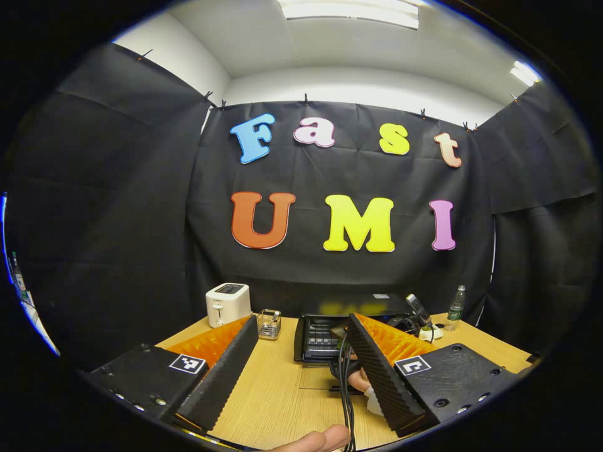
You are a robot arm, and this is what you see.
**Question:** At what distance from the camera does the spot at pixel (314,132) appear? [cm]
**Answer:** 97.2

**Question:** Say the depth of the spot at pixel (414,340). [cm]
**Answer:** 8.7

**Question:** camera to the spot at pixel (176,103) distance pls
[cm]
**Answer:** 68.1

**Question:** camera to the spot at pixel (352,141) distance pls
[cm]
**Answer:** 95.2

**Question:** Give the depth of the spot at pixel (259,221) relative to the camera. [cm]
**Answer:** 87.2

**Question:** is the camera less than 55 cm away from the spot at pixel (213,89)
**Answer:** No.

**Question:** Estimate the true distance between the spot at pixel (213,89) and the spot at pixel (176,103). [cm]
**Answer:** 89.2

